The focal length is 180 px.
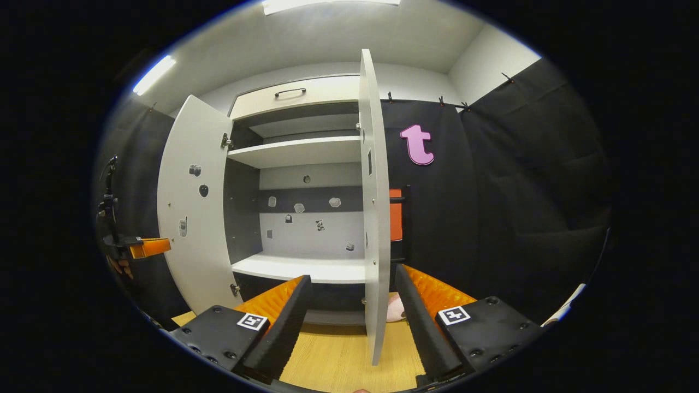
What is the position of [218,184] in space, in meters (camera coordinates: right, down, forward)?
(-0.313, -0.043, 0.323)

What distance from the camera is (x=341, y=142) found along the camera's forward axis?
34.1 cm

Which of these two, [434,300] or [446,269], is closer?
[434,300]

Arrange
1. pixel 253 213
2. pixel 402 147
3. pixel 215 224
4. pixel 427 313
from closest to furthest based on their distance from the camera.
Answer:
pixel 427 313 < pixel 215 224 < pixel 253 213 < pixel 402 147

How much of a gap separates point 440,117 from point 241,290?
1044 mm

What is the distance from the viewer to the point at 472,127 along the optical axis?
1.884 ft

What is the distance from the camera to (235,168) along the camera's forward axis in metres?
0.387

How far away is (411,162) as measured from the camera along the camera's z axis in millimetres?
642

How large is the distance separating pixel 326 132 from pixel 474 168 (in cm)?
61.7

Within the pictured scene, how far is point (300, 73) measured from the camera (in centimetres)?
94.2

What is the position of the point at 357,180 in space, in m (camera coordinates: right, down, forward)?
(0.021, -0.068, 0.506)

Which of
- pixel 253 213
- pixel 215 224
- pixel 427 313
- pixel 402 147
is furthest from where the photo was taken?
pixel 402 147

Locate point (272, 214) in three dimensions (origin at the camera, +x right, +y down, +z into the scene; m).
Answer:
(-0.248, 0.050, 0.514)

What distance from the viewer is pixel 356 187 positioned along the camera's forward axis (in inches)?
19.95

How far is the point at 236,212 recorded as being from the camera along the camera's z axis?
395mm

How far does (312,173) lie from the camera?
51.8 centimetres

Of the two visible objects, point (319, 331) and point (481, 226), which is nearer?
point (319, 331)

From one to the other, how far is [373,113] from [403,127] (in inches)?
23.98

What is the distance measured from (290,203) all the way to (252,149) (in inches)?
9.13

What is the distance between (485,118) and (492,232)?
1.764 feet

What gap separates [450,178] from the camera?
0.611 m

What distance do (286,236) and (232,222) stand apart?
0.600ft

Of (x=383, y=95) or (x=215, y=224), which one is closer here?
(x=215, y=224)
